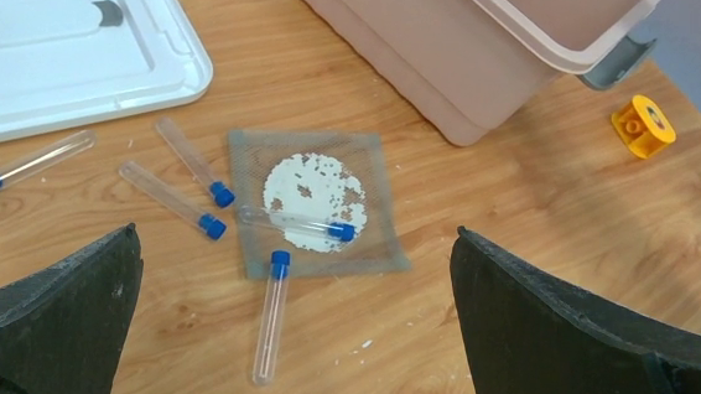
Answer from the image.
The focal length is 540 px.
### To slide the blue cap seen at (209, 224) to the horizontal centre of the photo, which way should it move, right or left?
right

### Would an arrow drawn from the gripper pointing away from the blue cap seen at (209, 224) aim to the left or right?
right

